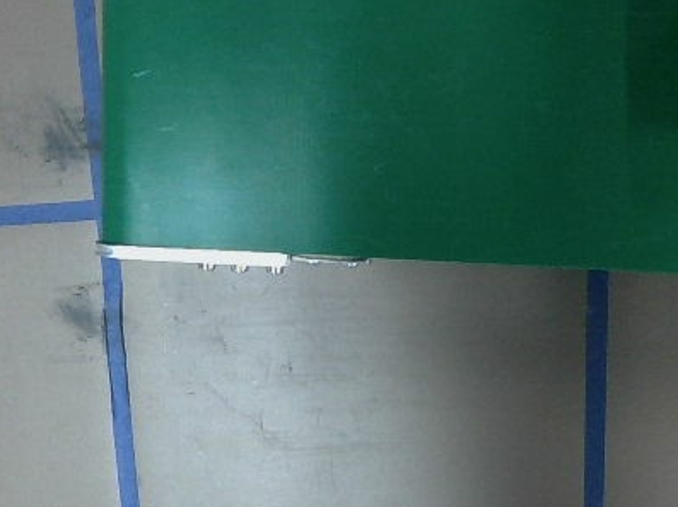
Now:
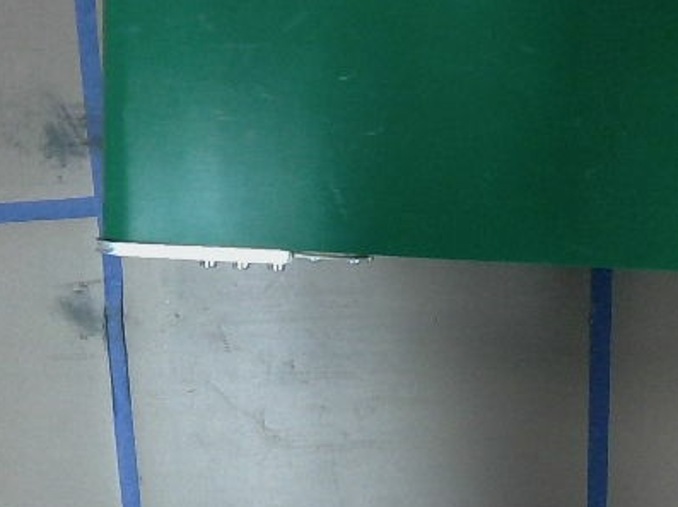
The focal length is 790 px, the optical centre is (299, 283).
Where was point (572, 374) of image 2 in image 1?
[569, 376]
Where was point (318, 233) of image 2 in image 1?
[316, 235]
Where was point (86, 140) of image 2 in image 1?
[85, 144]
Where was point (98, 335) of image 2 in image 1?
[97, 337]
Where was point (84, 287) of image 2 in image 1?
[83, 290]
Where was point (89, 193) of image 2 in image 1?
[88, 197]
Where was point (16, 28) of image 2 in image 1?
[15, 32]
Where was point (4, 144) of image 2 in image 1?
[3, 147]
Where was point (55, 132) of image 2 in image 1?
[55, 135]
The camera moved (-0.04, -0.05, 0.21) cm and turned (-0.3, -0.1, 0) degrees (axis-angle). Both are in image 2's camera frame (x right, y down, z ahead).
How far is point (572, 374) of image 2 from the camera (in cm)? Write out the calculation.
In image 1: (569, 376)
Lens distortion: small
Corrected for the turn = (569, 376) rotated by (0.3, 0.1, 0) degrees = (570, 372)
Disparity in x = 570 - 572 = -2 px, too small to triangulate
Depth ~ 39.1 cm
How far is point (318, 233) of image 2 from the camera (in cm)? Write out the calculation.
In image 1: (316, 235)
Lens distortion: small
Corrected for the turn = (316, 235) rotated by (0.3, 0.1, 0) degrees = (317, 231)
Disparity in y = 231 - 233 = -2 px, too small to triangulate
Depth ~ 31.5 cm
